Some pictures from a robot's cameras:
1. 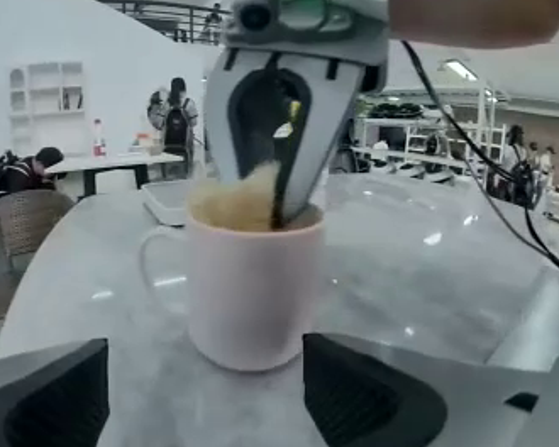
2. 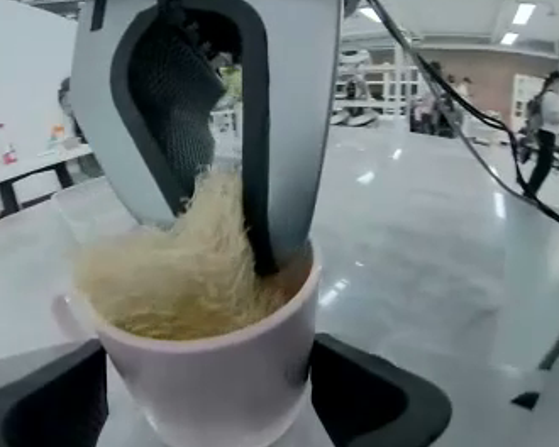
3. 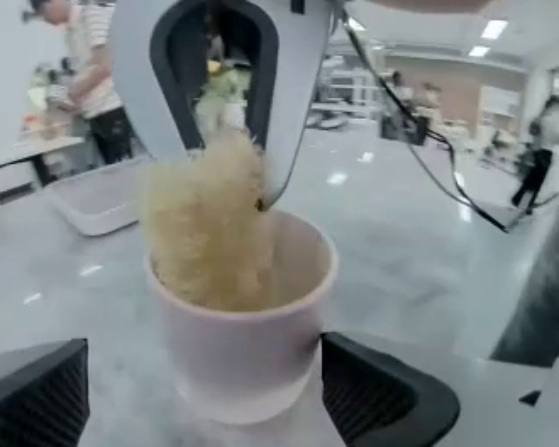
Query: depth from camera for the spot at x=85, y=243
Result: 244 millimetres
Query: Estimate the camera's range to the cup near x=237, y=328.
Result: 76 millimetres
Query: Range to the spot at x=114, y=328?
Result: 157 millimetres
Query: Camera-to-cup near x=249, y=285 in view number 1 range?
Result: 119 millimetres
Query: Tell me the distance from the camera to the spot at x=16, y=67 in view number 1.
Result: 1633 millimetres
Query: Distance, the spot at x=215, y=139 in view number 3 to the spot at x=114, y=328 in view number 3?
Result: 160 millimetres
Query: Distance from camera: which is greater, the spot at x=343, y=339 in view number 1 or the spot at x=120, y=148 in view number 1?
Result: the spot at x=120, y=148 in view number 1
